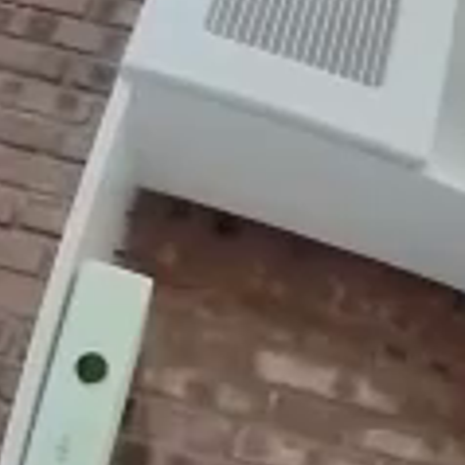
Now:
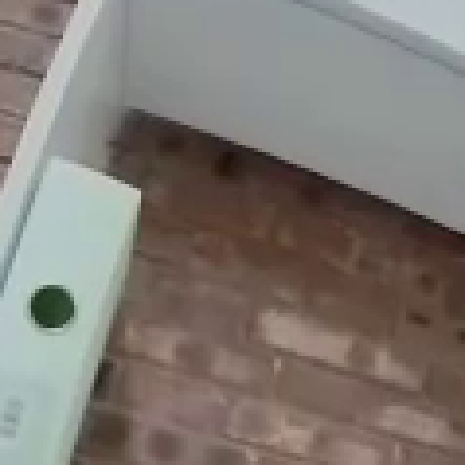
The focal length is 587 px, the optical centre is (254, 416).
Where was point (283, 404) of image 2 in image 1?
[279, 429]
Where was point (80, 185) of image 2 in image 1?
[109, 279]
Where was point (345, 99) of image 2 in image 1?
[315, 183]
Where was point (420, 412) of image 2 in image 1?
[398, 432]
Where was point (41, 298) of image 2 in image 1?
[82, 362]
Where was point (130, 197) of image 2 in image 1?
[148, 283]
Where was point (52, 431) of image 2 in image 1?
[92, 461]
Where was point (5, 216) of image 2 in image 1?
[54, 302]
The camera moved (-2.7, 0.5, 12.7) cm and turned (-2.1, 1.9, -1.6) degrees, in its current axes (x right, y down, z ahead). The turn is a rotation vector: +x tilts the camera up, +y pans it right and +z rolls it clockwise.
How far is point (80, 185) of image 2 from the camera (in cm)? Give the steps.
Same point in image 1: (109, 279)
Lens distortion: too large to triangulate
Depth by eye ~ 32.6 cm
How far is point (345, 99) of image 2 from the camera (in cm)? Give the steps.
Same point in image 1: (315, 183)
Lens distortion: too large to triangulate
Depth by eye ~ 48.2 cm
